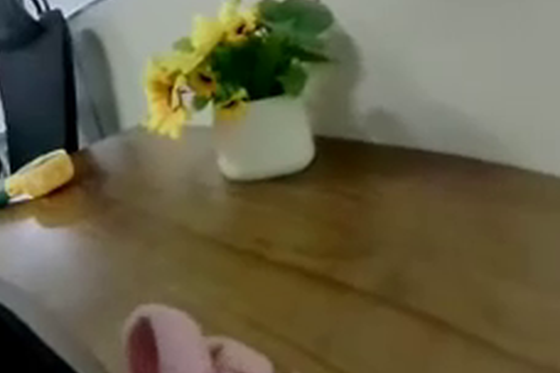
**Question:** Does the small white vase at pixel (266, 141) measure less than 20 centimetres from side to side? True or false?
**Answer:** True.

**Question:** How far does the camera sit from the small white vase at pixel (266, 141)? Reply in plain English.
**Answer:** The small white vase at pixel (266, 141) appears at a camera distance of 34.8 centimetres.

